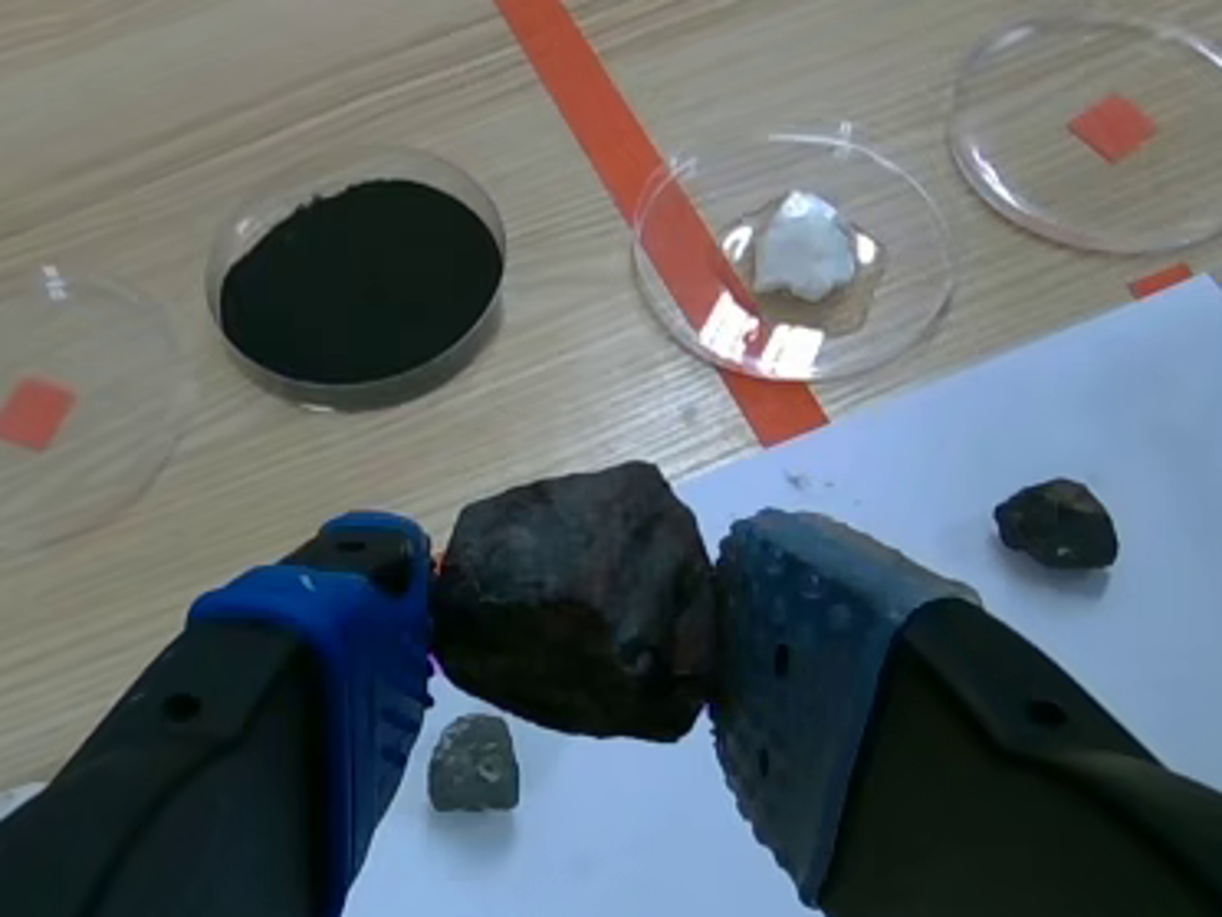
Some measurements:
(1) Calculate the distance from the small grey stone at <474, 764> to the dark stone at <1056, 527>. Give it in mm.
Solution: Estimated: 152 millimeters.
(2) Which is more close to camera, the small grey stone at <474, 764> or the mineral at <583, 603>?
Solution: That would be the mineral.
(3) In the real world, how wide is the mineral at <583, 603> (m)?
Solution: Maybe 0.032 meters.
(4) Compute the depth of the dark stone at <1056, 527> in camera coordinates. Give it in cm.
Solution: Around 31.1 centimeters.
